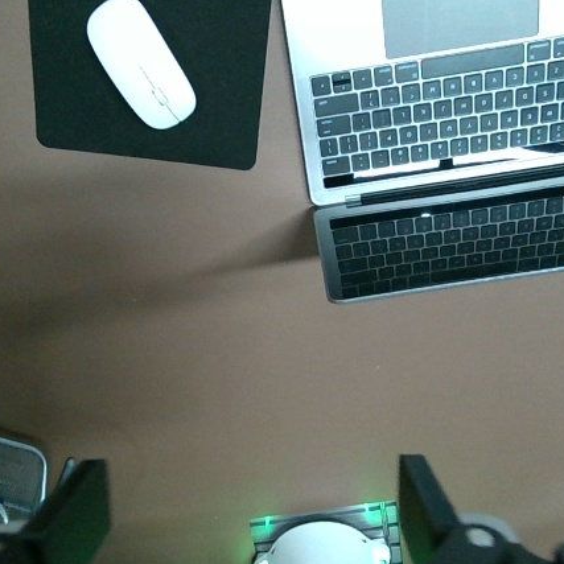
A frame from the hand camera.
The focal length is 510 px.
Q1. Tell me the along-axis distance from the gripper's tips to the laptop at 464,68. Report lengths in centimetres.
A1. 30.8

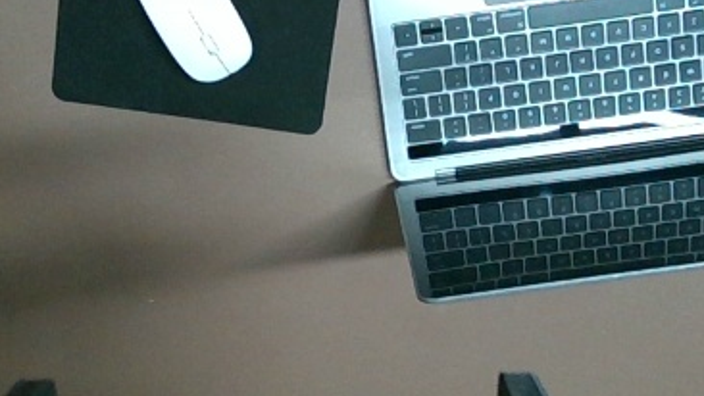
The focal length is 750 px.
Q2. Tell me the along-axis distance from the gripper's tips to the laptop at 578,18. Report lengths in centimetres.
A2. 38.8

